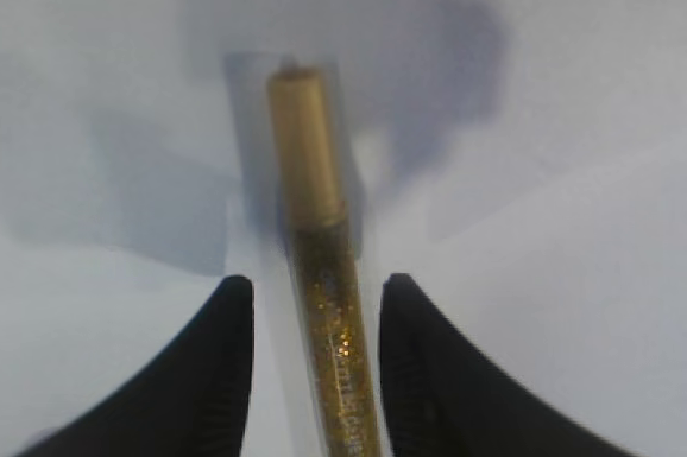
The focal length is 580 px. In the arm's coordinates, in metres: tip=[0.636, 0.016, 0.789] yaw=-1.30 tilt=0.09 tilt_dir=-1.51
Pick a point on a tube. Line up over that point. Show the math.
Tube: pixel (325, 290)
Where the gripper would land: (315, 294)
Gap right in the image ≈ 0.002 m
Gap up in the image ≈ 0.000 m
Image right, in the arm's axes = (cos(yaw), sin(yaw)) = (cos(-1.30), sin(-1.30)) = (0.267, -0.964)
Image up, in the arm's axes = (-sin(yaw), cos(yaw)) = (0.964, 0.267)
Move = gap right * image right + gap up * image up = 0.002 * (0.267, -0.964) + 0.000 * (0.964, 0.267) = (0.001, -0.002) m
New position = tip + move = (0.636, 0.016) + (0.001, -0.002) = (0.637, 0.014) m
Distance to move = sqrt(0.001^2 + (-0.002)^2) = 0.002 m
Lined up already (within 0.02 m)? 0.002 < 0.02, so yes
